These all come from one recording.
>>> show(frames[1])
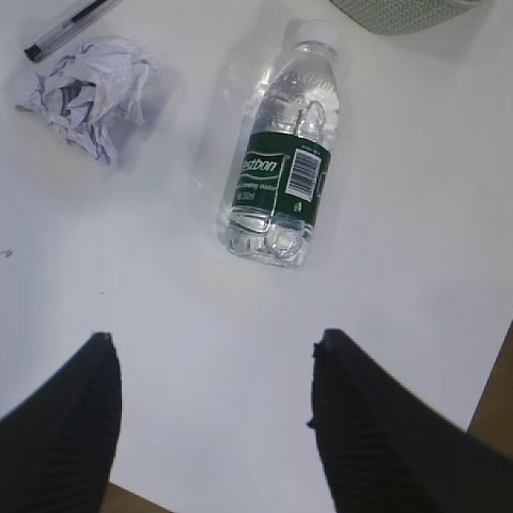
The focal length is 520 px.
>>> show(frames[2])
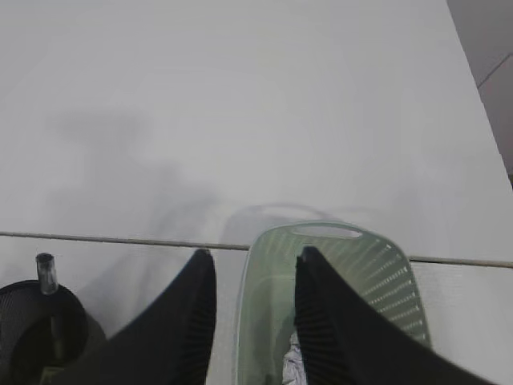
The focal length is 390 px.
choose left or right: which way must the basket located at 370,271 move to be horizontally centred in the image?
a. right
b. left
b. left
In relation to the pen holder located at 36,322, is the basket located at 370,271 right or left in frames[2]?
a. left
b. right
b. right
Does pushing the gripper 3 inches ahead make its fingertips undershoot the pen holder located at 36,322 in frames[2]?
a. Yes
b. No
a. Yes
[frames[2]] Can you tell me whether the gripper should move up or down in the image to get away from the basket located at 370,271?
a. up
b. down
a. up
